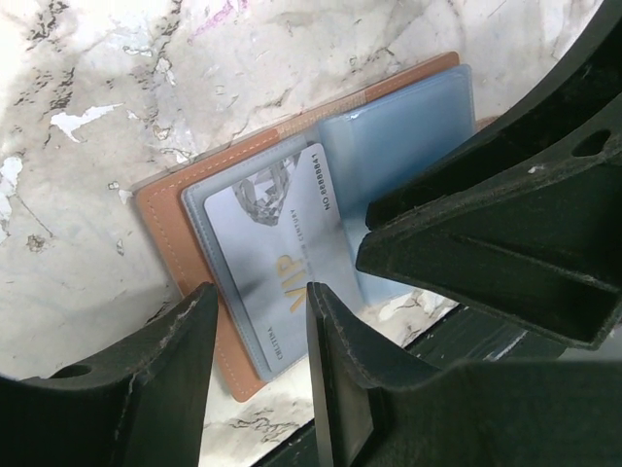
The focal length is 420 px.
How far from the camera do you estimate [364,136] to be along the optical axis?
6.81 inches

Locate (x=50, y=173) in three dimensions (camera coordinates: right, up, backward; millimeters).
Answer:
(-80, 18, -123)

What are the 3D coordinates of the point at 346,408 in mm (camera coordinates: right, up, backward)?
(6, -28, -68)

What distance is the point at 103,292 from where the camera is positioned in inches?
5.57

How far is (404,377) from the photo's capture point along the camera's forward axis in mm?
70

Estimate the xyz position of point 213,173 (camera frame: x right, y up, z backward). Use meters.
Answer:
(-0.035, 0.022, -0.150)

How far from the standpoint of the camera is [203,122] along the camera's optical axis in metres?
0.146

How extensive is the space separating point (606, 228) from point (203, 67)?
13.7 cm

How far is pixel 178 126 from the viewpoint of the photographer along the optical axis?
142 millimetres

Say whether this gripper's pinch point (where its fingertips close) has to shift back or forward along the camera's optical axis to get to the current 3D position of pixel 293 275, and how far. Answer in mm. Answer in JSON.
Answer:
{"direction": "forward", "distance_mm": 28}

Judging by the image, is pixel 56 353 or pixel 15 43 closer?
pixel 15 43

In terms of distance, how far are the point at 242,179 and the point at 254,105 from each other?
0.091 feet

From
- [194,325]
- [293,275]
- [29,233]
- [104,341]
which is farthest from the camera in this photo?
[293,275]

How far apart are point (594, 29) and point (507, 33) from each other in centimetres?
8.9

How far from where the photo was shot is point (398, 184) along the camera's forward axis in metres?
0.178

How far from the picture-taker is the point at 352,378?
6.7 cm

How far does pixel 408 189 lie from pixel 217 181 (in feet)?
0.254

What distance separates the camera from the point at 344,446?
70mm

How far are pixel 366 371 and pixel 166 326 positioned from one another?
0.167 ft

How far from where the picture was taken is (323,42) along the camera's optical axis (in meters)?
0.165

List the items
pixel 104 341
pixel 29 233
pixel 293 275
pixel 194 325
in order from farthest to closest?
pixel 293 275 > pixel 104 341 > pixel 29 233 > pixel 194 325

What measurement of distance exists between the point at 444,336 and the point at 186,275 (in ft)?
0.596

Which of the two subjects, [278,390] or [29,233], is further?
[278,390]

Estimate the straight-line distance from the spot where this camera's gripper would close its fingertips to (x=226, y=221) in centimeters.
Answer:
2.9

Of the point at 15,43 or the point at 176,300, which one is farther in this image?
the point at 176,300

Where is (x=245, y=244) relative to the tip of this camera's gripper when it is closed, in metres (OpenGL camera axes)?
(-0.008, 0.016, -0.012)

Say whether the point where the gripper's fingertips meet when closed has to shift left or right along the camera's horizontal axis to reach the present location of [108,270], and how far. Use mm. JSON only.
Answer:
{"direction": "left", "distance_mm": 53}
